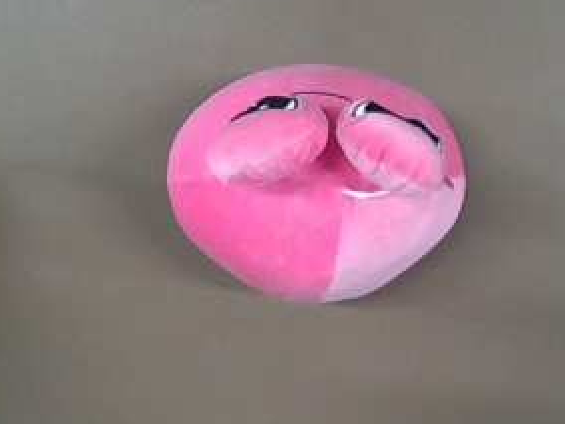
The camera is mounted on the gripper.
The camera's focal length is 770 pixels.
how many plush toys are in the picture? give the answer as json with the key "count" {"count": 1}
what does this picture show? a round pink plush toy with two stubby parts sticking out and black and white eye details, lying on a plain grayish-brown surface.
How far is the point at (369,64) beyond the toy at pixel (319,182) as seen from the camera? The point at (369,64) sits 132 mm further back.
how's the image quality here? it's a bit soft and low-res, but the main subject is still easy to make out.
